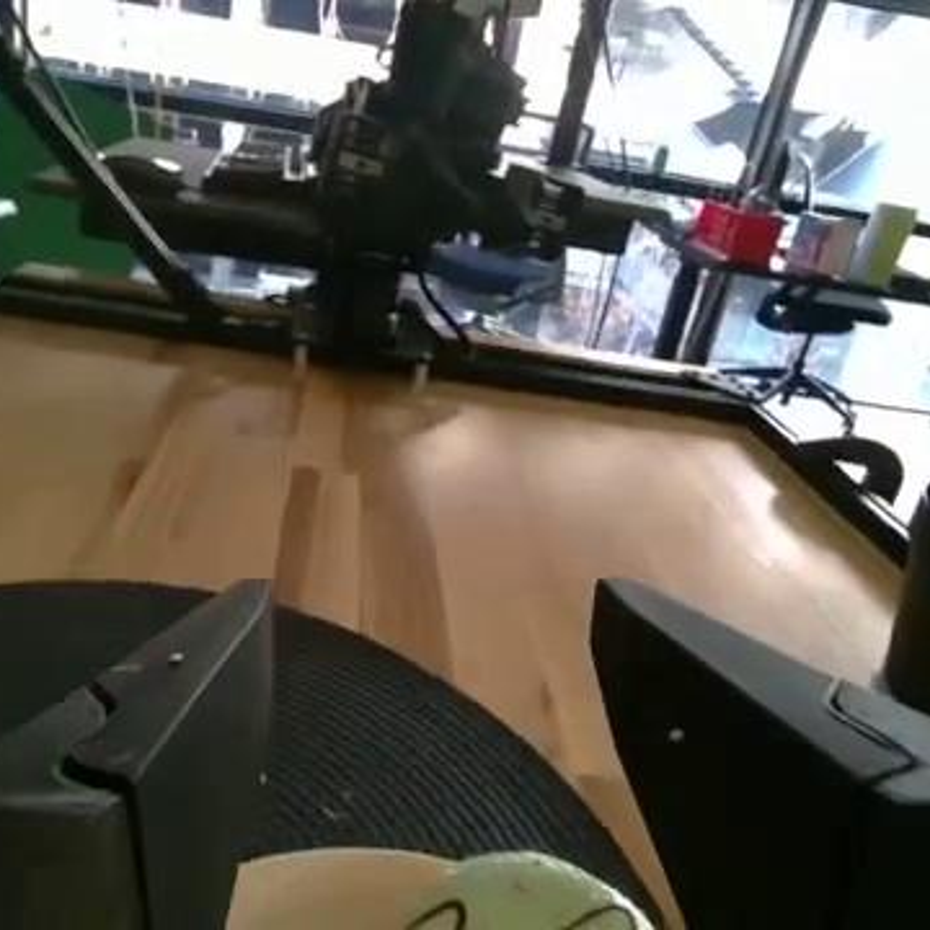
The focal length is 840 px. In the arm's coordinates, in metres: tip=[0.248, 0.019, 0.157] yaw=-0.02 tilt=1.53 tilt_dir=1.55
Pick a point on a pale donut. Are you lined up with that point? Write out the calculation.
Pale donut: at (471, 889)
Where the gripper would land if lowered straight down: below the image
Error right in the image ≈ 0.033 m
Error up in the image ≈ 0.062 m
Image right, in the arm's axes = (cos(yaw), sin(yaw)) = (cos(-0.02), sin(-0.02)) = (1.000, -0.020)
Image up, in the arm's axes = (-sin(yaw), cos(yaw)) = (0.020, 1.000)
Move = error right * image right + error up * image up = 0.033 * (1.000, -0.020) + 0.062 * (0.020, 1.000) = (0.034, 0.061) m
New position = tip + move = (0.248, 0.019) + (0.034, 0.061) = (0.282, 0.080) m
Distance to move = sqrt(0.034^2 + 0.061^2) = 0.070 m
Lined up (within 0.02 m)? 0.070 >= 0.02, so no
